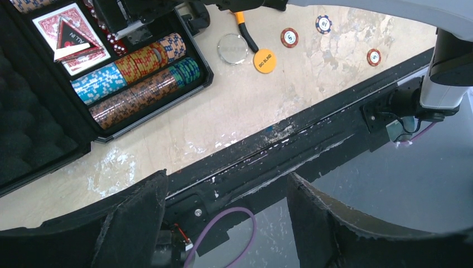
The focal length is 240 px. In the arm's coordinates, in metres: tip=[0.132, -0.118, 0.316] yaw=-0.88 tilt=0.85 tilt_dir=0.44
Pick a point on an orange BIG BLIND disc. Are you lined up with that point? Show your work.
Orange BIG BLIND disc: pixel (265, 60)
Going straight down, the gripper lands at: (187, 144)
Gap right in the picture: about 0.150 m
Gap up in the picture: about 0.168 m
Picture right, in the arm's axes = (cos(yaw), sin(yaw)) = (cos(-0.88), sin(-0.88)) = (0.637, -0.771)
Picture up, in the arm's axes = (-sin(yaw), cos(yaw)) = (0.771, 0.637)
Move = gap right * picture right + gap up * picture up = 0.150 * (0.637, -0.771) + 0.168 * (0.771, 0.637) = (0.225, -0.009) m
Goal = tip + move = (0.132, -0.118) + (0.225, -0.009) = (0.357, -0.127) m
Length of the move = sqrt(0.225^2 + (-0.009)^2) = 0.225 m
Lined up (within 0.02 m)? 0.225 >= 0.02, so no
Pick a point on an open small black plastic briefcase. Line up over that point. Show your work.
Open small black plastic briefcase: pixel (28, 134)
Going straight down, the gripper lands at: (187, 144)
Gap right in the picture: about -0.196 m
Gap up in the picture: about 0.020 m
Picture right, in the arm's axes = (cos(yaw), sin(yaw)) = (cos(-0.88), sin(-0.88)) = (0.637, -0.771)
Picture up, in the arm's axes = (-sin(yaw), cos(yaw)) = (0.771, 0.637)
Move = gap right * picture right + gap up * picture up = -0.196 * (0.637, -0.771) + 0.020 * (0.771, 0.637) = (-0.109, 0.164) m
Goal = tip + move = (0.132, -0.118) + (-0.109, 0.164) = (0.023, 0.046) m
Length of the move = sqrt((-0.109)^2 + 0.164^2) = 0.197 m
Lined up already (within 0.02 m)? 0.197 >= 0.02, so no
